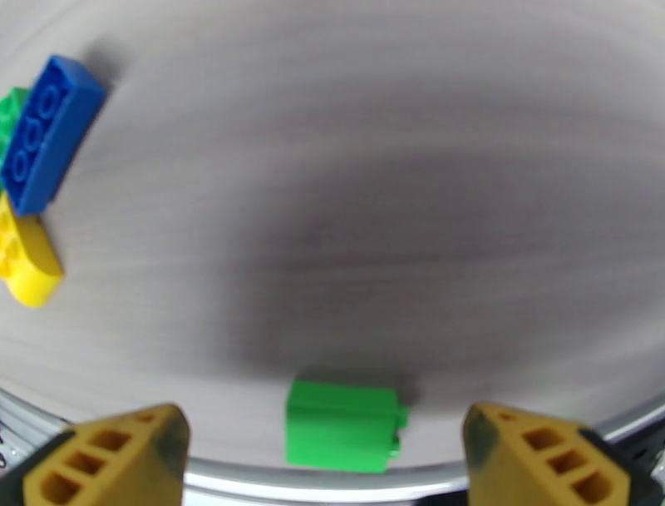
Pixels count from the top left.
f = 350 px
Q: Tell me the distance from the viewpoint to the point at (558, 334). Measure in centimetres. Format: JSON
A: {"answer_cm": 10.8}
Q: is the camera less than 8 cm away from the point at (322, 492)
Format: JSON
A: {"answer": false}
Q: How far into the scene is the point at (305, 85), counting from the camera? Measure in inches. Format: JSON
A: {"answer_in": 3.9}
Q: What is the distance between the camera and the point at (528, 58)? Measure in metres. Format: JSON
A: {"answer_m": 0.089}
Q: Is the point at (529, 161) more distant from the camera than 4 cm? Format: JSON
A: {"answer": true}
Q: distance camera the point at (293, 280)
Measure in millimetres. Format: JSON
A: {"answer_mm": 114}
